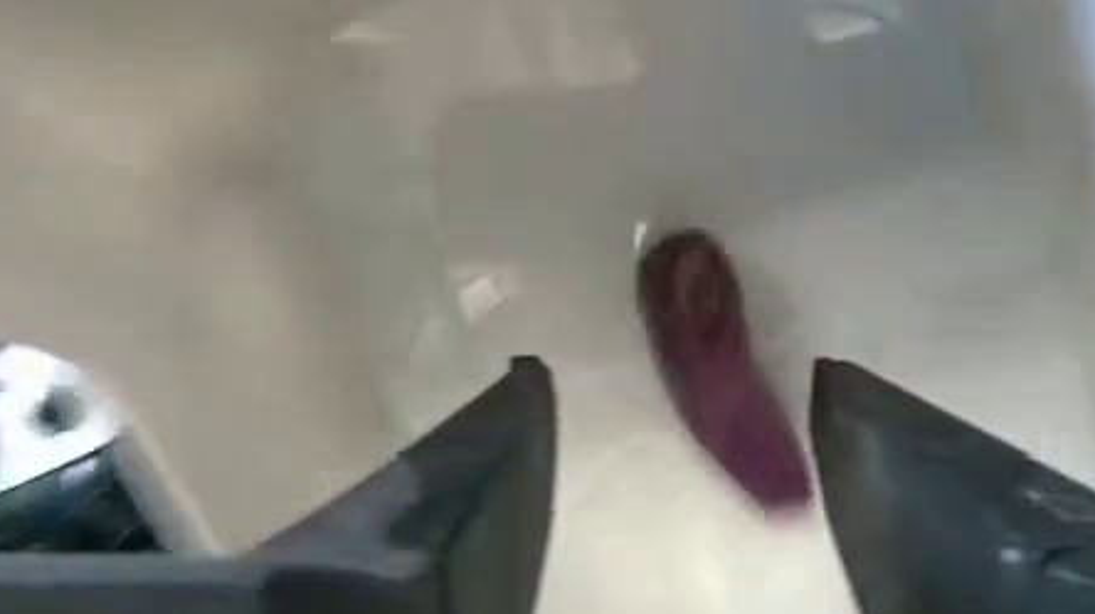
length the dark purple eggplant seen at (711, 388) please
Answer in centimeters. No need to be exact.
6 centimeters
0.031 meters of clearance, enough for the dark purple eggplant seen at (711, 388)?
yep
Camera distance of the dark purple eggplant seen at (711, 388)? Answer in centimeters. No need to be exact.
16 centimeters
